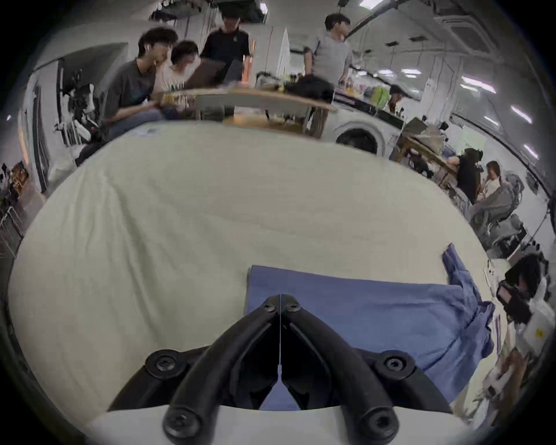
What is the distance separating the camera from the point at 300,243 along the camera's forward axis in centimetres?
24.7

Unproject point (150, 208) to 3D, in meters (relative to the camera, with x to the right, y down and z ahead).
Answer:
(-0.226, -0.026, 0.233)

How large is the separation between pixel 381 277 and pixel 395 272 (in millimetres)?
41

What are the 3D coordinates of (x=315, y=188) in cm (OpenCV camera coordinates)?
(8.5, -7.8, 36.3)

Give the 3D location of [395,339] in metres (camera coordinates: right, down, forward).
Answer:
(0.163, 0.162, 0.153)

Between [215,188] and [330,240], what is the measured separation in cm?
23.1

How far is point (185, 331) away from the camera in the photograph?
13.3cm

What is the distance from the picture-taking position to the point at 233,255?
0.211 m

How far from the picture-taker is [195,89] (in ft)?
2.051

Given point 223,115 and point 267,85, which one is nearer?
point 267,85

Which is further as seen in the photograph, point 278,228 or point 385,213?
point 385,213

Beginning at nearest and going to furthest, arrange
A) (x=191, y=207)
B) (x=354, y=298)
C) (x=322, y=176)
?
(x=354, y=298), (x=191, y=207), (x=322, y=176)

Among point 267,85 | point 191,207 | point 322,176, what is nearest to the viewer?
point 191,207

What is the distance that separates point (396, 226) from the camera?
32.7cm

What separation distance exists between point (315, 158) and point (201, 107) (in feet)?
3.032

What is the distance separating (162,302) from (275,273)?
14.5cm

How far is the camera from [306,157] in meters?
0.492

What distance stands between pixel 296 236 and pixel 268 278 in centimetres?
8.5

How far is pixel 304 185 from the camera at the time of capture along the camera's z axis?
36.3 cm

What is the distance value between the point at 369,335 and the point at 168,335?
23.9cm

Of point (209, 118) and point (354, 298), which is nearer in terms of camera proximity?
point (354, 298)

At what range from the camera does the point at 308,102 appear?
68.4 cm

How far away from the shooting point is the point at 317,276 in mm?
206
